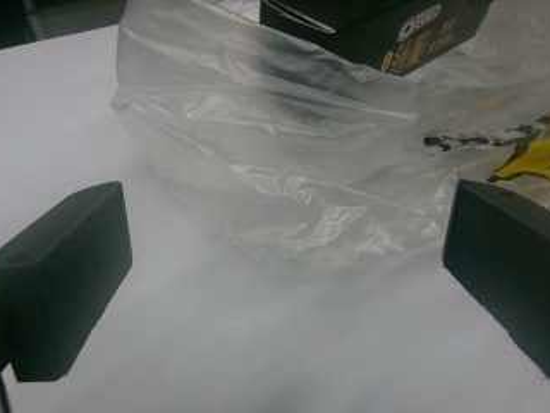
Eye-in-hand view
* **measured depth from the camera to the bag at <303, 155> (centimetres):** 17.5
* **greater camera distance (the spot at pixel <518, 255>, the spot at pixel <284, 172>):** spot at pixel <284, 172>
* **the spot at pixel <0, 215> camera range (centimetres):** 20.1
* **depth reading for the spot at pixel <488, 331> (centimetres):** 16.0
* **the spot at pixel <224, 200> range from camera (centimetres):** 15.6
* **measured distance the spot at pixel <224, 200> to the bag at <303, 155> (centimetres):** 4.4
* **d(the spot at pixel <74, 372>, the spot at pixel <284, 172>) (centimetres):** 11.2
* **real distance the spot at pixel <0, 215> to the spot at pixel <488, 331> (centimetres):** 25.1
